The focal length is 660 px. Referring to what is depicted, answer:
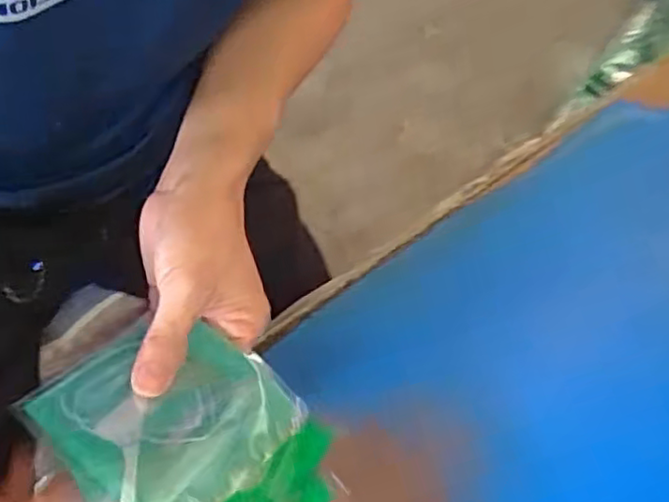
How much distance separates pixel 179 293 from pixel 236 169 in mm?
81

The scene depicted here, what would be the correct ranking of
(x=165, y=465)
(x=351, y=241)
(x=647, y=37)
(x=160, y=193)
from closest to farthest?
(x=165, y=465) → (x=160, y=193) → (x=351, y=241) → (x=647, y=37)

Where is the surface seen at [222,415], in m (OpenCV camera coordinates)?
(-0.058, 0.086, 0.336)

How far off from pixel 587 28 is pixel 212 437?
1.334m

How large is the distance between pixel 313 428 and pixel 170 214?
143mm

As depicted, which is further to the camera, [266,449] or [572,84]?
[572,84]

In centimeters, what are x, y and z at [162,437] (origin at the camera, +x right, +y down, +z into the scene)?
(-8.6, 9.4, 32.1)

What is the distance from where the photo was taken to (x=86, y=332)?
0.726 m

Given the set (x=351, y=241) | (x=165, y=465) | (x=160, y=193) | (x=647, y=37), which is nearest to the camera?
(x=165, y=465)

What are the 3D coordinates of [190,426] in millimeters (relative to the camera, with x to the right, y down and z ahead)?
(-74, 90, 329)

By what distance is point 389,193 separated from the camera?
4.016 ft

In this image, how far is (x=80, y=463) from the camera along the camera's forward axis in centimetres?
30.2

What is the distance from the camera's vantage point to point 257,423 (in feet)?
1.105

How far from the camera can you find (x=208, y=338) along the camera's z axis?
366 mm

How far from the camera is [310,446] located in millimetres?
336

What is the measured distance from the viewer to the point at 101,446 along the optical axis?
0.309 meters

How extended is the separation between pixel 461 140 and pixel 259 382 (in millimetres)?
993

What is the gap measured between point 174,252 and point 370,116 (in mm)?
1085

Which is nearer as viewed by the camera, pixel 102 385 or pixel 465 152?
pixel 102 385

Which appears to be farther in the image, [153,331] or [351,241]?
[351,241]

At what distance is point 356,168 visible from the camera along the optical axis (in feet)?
4.232

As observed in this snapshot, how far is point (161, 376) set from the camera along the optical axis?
1.095 ft

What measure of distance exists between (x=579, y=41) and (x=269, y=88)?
3.821ft
